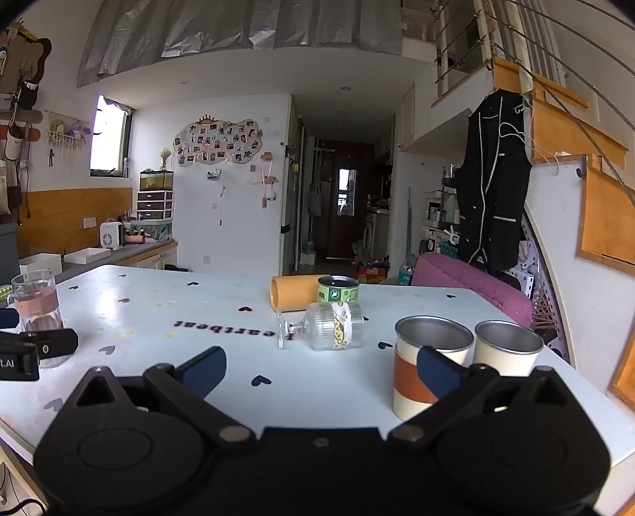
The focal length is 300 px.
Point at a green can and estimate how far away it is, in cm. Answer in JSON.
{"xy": [336, 289], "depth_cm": 50.7}
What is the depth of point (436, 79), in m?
1.486
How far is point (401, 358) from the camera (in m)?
0.284
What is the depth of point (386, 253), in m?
3.020
